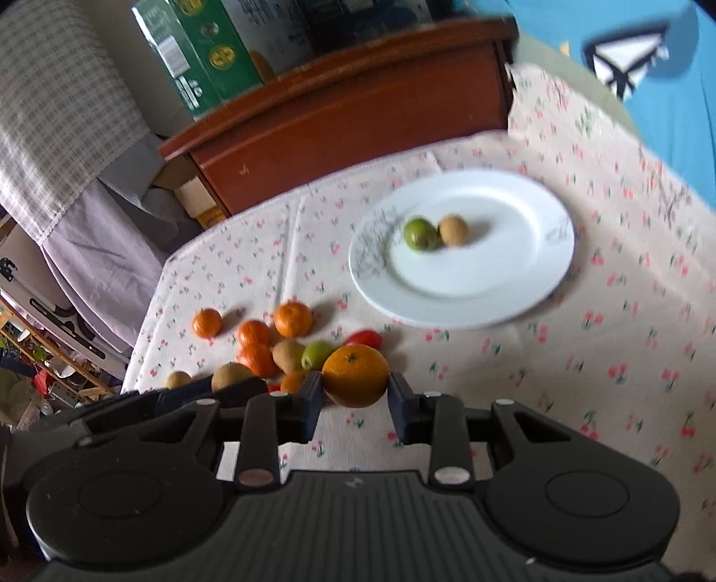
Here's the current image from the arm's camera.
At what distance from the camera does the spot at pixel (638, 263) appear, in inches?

7.9 in

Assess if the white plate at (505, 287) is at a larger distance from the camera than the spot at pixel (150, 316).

no

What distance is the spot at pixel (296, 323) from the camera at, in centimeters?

27.5 cm

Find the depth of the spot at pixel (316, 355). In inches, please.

9.5 in

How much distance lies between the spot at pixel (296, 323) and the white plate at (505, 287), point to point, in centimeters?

17.1 cm

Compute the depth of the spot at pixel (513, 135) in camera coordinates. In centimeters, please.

35.9 cm

